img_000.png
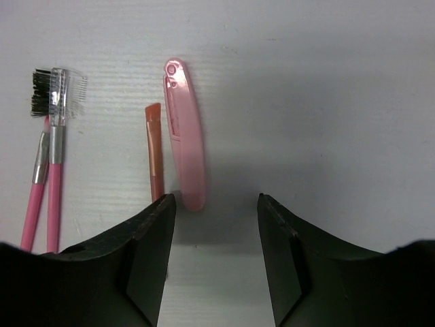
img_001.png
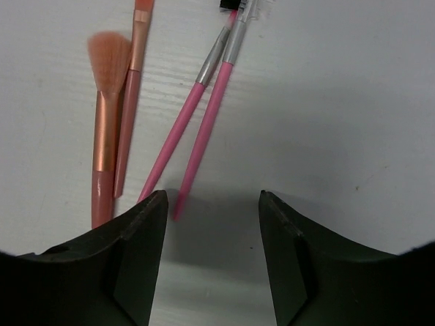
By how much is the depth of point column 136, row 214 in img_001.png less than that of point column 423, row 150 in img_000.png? 3.5 cm
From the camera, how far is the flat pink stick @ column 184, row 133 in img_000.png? 13.9 cm
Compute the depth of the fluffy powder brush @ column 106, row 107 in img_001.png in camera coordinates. 13.9 cm
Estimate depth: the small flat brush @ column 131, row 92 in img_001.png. 14.2 cm
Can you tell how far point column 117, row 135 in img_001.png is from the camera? 14.6 cm
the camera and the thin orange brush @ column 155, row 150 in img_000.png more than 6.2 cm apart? Yes
